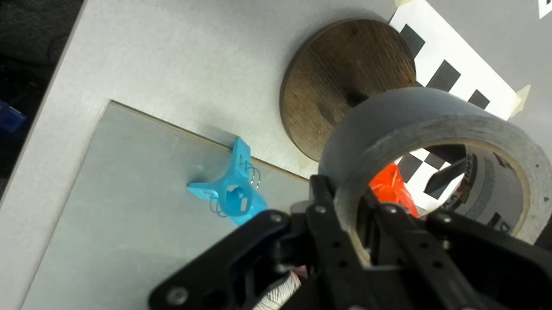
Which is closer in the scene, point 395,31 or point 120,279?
point 395,31

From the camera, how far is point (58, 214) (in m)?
0.327

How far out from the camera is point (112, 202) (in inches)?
13.32

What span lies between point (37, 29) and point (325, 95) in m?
0.948

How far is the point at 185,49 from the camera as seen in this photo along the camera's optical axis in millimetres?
300

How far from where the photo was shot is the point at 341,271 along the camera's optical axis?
0.281ft

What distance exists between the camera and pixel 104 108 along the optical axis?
0.980 ft

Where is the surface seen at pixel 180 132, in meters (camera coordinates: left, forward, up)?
(0.102, 0.331, 0.024)

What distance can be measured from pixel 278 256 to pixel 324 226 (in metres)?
0.023

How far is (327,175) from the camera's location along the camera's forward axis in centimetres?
15.8

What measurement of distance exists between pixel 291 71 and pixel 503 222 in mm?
235

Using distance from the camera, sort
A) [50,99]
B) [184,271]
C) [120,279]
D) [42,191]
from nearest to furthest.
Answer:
[184,271]
[50,99]
[42,191]
[120,279]

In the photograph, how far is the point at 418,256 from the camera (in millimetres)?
91

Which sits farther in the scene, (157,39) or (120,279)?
(120,279)

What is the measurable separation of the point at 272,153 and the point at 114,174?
0.566 feet

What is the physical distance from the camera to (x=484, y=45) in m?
0.422

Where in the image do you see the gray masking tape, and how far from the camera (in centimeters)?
(380, 125), 13.5 centimeters

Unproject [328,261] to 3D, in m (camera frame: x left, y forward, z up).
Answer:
(-0.014, 0.090, -0.030)
